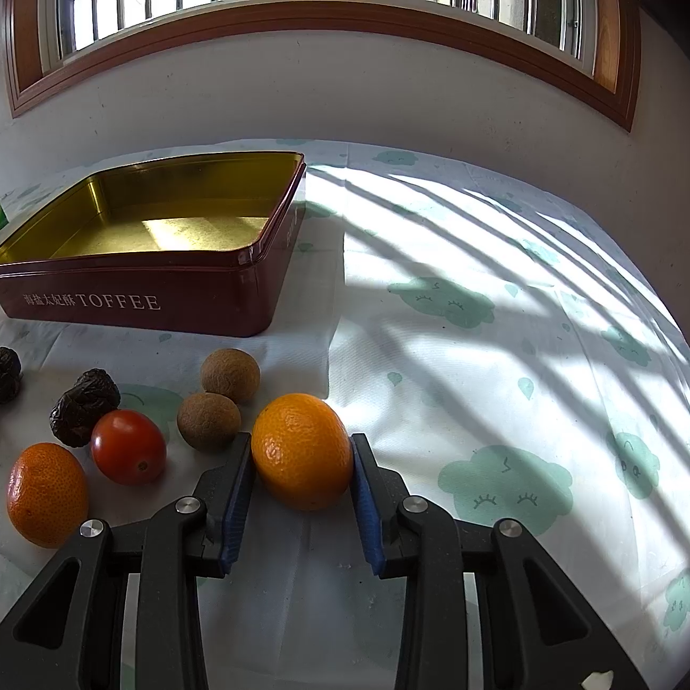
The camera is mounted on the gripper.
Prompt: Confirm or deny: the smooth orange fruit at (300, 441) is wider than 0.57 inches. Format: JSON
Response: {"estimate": true}

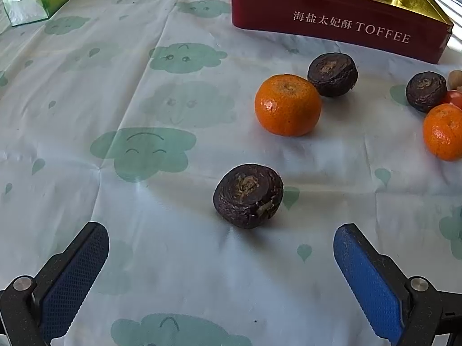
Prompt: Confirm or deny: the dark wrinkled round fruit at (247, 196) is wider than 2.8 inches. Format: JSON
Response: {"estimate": false}

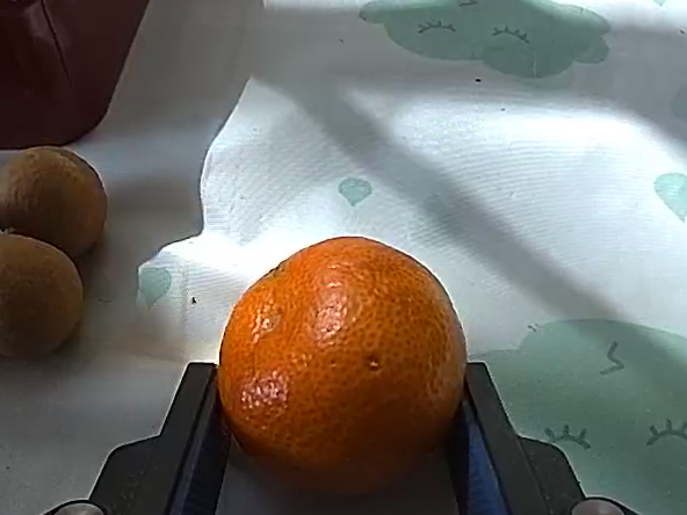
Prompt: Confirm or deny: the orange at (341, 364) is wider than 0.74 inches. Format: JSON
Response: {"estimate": true}

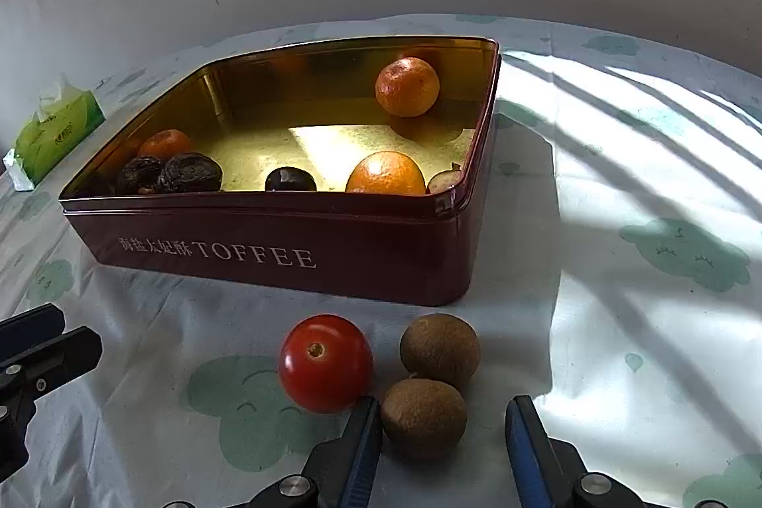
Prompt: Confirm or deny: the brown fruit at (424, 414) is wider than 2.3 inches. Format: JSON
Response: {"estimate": false}

